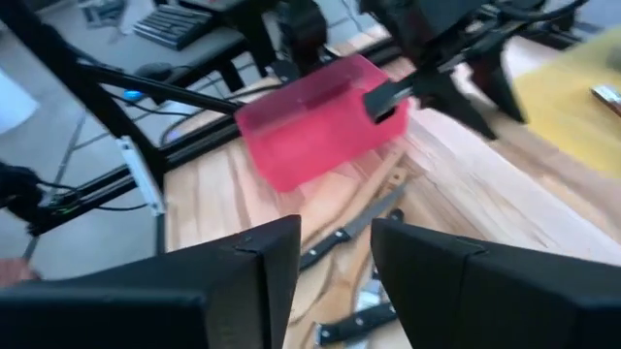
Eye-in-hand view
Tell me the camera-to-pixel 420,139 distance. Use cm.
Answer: 48.9 cm
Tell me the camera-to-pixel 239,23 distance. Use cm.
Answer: 83.7 cm
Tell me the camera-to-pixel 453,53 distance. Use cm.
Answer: 28.7 cm
